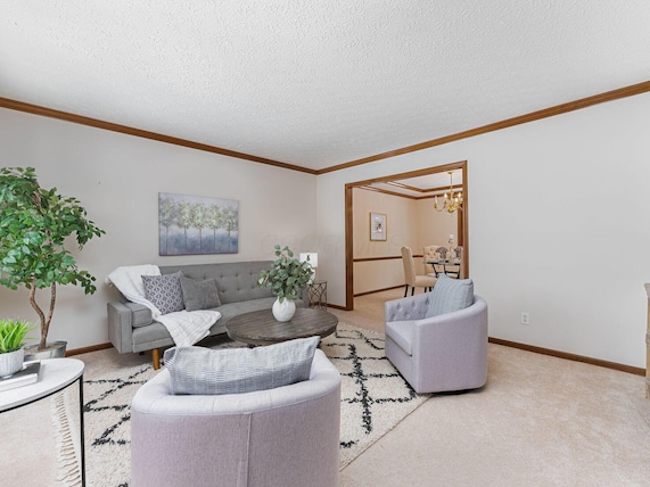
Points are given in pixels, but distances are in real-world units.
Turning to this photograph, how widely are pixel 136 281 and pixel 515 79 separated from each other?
393 centimetres

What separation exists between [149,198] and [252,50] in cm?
236

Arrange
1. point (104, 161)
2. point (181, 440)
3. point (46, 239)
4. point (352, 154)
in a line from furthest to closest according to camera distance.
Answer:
point (352, 154) → point (104, 161) → point (46, 239) → point (181, 440)

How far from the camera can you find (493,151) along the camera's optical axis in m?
3.46

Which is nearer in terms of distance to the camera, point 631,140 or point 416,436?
point 416,436

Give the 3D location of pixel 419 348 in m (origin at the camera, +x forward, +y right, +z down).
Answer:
(2.22, 0.68, 0.76)

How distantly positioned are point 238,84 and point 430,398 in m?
2.86

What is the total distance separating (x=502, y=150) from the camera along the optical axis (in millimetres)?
3395

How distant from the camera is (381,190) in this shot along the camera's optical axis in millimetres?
6916

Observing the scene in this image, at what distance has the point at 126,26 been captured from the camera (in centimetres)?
189

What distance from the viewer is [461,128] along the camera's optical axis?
3.57 m

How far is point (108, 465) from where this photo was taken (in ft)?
5.29

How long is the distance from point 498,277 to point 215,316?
3.08m

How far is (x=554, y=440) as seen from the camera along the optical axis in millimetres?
1757

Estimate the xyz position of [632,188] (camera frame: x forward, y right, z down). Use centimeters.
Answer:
(262, 265, -47)

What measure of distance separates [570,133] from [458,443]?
2957mm

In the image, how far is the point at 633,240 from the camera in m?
2.62

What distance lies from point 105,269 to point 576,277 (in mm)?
4764

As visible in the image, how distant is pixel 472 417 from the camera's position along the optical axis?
6.56 feet

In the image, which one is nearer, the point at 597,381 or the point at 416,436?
the point at 416,436

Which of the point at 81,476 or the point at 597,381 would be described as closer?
the point at 81,476

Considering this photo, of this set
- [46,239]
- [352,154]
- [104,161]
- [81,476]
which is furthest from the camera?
[352,154]

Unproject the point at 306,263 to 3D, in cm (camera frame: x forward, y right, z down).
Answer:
(299, -17, 19)
